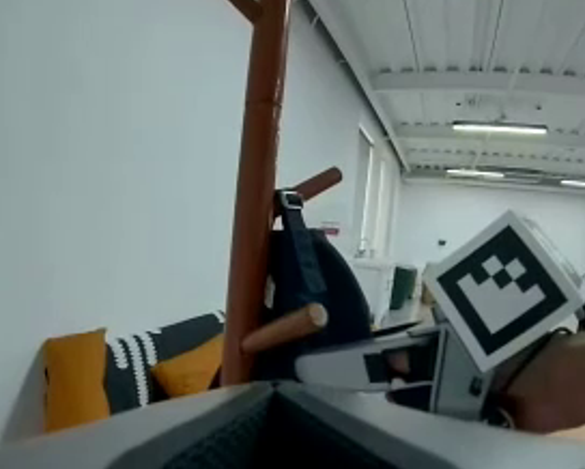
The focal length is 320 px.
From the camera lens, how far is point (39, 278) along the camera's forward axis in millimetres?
753

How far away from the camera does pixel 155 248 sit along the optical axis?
1103mm

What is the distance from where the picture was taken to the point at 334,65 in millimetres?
2214

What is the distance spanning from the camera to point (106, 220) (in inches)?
36.04

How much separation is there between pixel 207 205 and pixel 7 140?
0.779m

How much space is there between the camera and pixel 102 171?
2.883 ft

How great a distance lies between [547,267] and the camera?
138 mm

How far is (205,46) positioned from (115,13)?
16.14 inches

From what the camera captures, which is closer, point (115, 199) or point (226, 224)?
point (115, 199)

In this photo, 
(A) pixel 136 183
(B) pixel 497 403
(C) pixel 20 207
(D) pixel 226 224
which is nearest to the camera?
(B) pixel 497 403

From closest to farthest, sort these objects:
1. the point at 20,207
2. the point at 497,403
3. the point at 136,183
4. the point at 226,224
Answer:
1. the point at 497,403
2. the point at 20,207
3. the point at 136,183
4. the point at 226,224

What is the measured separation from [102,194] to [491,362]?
40.38 inches

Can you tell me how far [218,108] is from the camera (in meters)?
1.275

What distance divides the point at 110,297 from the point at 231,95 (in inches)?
37.80

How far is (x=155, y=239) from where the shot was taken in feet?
3.601

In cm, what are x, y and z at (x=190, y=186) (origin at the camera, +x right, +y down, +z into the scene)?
(-39.4, -18.8, 120.6)

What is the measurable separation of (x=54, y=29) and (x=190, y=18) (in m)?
0.541

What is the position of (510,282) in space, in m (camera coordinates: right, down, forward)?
(0.108, 0.024, 0.145)

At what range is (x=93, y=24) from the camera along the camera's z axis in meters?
0.745

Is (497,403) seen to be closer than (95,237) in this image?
Yes

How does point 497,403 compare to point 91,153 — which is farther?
point 91,153

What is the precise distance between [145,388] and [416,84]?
283.8cm

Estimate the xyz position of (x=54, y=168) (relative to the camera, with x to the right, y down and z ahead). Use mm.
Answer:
(-648, -181, 750)
